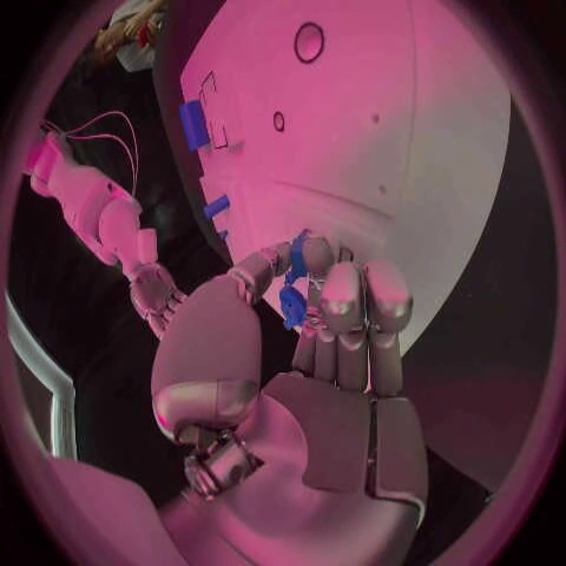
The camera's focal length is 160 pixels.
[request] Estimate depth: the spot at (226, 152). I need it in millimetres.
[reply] Depth: 174 mm.
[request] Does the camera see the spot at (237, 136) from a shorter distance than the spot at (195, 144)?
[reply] Yep.
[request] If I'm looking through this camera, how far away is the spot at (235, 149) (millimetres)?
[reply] 158 mm from the camera.
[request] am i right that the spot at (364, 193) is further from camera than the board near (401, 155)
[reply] Yep.
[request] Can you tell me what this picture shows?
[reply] A metallic robot hand reaches toward a large pale board with holes and blue pieces on it, with a second robot arm at the left, all in a pinkish tint.
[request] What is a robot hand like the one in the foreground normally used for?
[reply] Grasping and handling objects.
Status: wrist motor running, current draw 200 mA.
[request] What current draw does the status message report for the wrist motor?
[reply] The wrist motor is drawing 200 mA.
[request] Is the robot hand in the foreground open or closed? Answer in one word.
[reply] Closed
